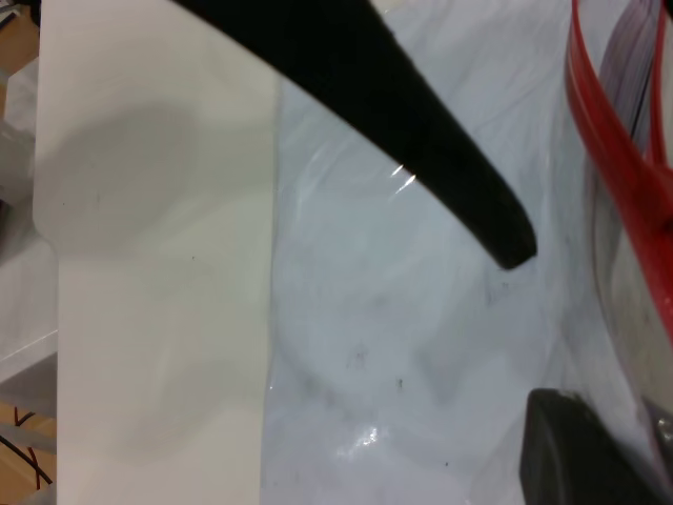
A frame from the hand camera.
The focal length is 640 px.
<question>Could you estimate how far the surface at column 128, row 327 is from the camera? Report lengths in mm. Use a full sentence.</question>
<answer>Seen from the camera, the surface at column 128, row 327 lies at a depth of 350 millimeters.</answer>
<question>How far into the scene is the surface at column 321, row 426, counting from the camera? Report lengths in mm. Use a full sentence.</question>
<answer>Measured from the camera, the surface at column 321, row 426 is 267 millimeters away.</answer>
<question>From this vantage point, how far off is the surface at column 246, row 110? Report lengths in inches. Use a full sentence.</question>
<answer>Looking through the camera, the surface at column 246, row 110 is about 14.9 inches away.</answer>
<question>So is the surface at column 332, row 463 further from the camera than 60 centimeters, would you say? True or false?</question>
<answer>False</answer>
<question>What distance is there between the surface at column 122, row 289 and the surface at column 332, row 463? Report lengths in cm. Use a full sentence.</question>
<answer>The surface at column 122, row 289 and the surface at column 332, row 463 are 17.3 centimeters apart.</answer>
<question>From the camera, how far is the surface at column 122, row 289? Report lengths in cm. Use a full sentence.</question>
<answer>The camera is separated from the surface at column 122, row 289 by 36.5 centimeters.</answer>
